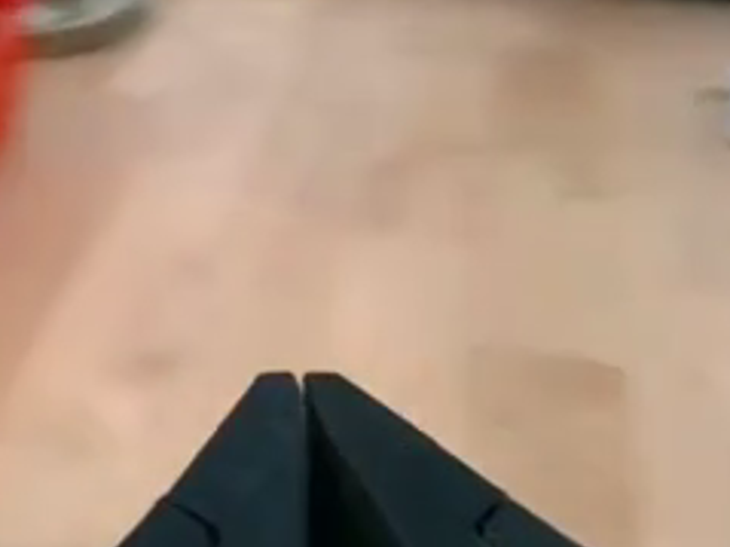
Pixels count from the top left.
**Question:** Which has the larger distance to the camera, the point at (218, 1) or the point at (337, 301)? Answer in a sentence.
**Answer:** Out of the point at (218, 1) and the point at (337, 301), the one further from the camera is the point at (218, 1).

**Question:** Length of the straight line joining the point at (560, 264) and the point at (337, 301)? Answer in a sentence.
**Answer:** The straight-line distance between the point at (560, 264) and the point at (337, 301) is 3.3 in.

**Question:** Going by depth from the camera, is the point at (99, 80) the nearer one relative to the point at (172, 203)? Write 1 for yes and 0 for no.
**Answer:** 0

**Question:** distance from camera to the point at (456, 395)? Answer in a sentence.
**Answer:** Along the camera's viewing axis, the point at (456, 395) is 12.5 in out.

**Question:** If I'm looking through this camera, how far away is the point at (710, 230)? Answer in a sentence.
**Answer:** The camera sees the point at (710, 230) at a depth of 15.4 in.

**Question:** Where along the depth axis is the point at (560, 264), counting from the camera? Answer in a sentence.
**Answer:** The distance from the camera to the point at (560, 264) is 14.6 in.

